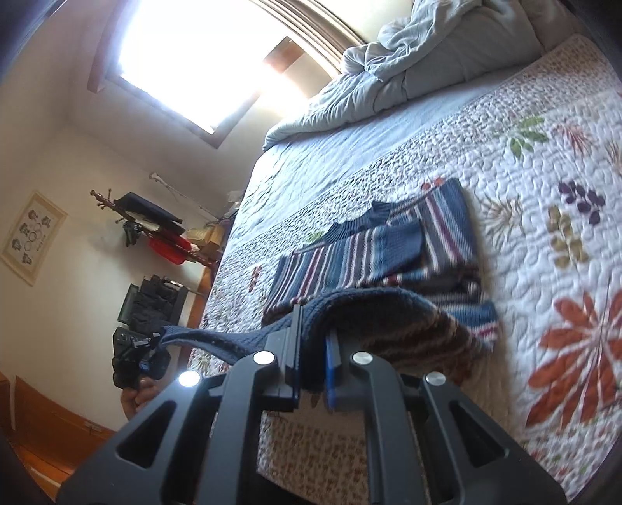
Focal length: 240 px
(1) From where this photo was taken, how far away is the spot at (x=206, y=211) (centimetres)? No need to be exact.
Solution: 288
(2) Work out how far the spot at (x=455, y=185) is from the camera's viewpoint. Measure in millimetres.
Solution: 332
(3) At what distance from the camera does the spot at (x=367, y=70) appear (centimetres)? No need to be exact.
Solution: 63
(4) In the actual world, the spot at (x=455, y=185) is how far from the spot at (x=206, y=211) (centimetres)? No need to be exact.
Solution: 305
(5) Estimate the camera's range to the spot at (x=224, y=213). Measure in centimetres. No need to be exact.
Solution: 281
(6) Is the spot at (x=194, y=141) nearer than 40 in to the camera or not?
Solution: Nope
